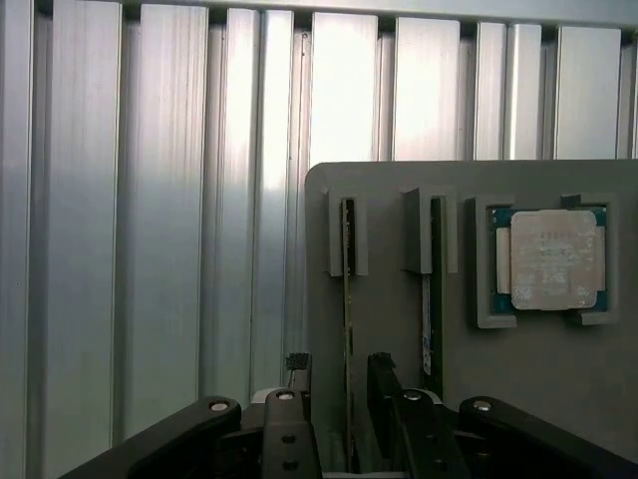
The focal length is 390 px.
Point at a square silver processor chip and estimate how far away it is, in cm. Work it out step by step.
Position in the image: (554, 256)
Endpoints: (557, 210), (557, 309)
Size in the image = 309 - 210 = 99 px
Actual size: about 4.3 cm
Depth = focal length * actual size / size in the image = 390 * 4.3 / 99 = 16.9 cm
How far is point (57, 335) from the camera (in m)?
0.18
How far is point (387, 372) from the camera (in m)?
0.13
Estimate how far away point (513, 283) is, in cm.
16.6
